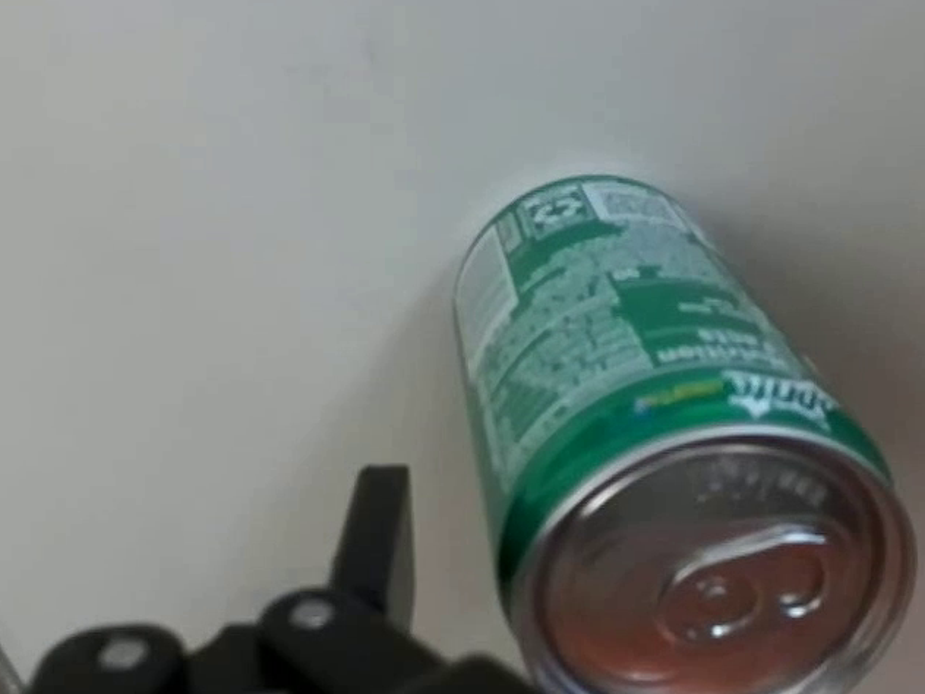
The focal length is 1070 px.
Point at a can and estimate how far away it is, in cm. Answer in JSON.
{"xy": [698, 526], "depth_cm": 14.0}
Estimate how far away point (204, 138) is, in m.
0.208
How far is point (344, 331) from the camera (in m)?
0.231
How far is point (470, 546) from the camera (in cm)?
26.2
